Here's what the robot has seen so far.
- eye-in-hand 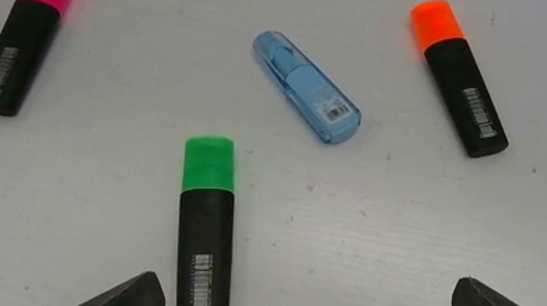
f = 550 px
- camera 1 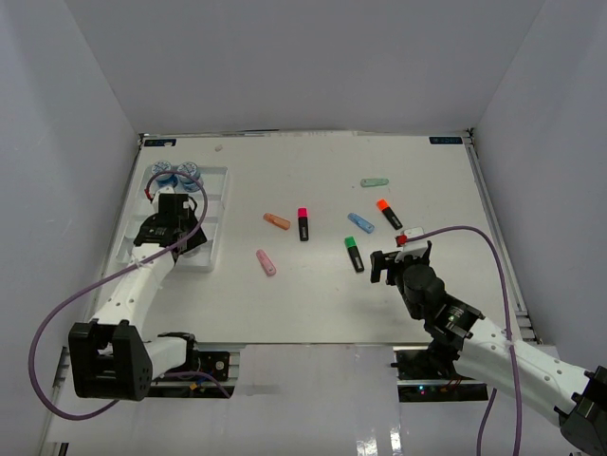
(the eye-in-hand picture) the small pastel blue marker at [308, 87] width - 25 mm
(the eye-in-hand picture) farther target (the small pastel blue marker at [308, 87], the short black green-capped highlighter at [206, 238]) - the small pastel blue marker
